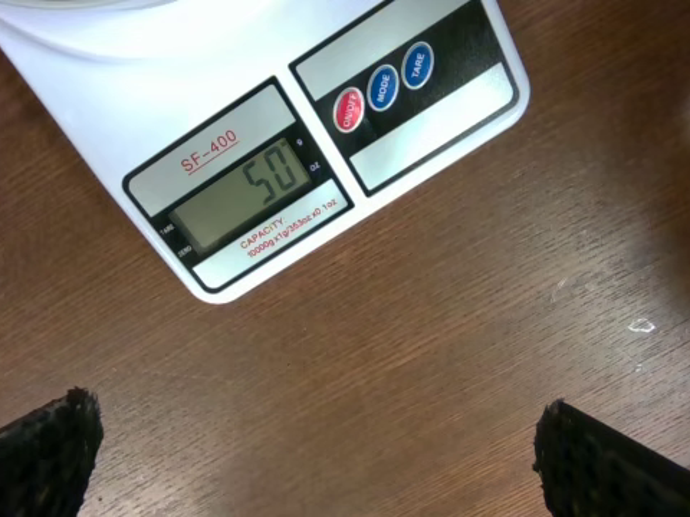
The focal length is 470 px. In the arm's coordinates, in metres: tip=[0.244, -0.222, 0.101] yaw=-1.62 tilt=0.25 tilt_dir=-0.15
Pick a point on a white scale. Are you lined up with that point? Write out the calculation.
White scale: at (258, 115)
Spot straight below the gripper: (318, 284)
Error right in the image ~ -0.021 m
Error up in the image ~ 0.069 m
Image right, in the arm's axes = (cos(yaw), sin(yaw)) = (cos(-1.62), sin(-1.62)) = (-0.049, -0.999)
Image up, in the arm's axes = (-sin(yaw), cos(yaw)) = (0.999, -0.049)
Move = error right * image right + error up * image up = -0.021 * (-0.049, -0.999) + 0.069 * (0.999, -0.049) = (0.070, 0.018) m
Target = tip + move = (0.244, -0.222) + (0.070, 0.018) = (0.314, -0.204) m
Length of the move = sqrt(0.070**2 + 0.018**2) = 0.072 m
Lined up (within 0.02 m)? 0.072 >= 0.02, so no
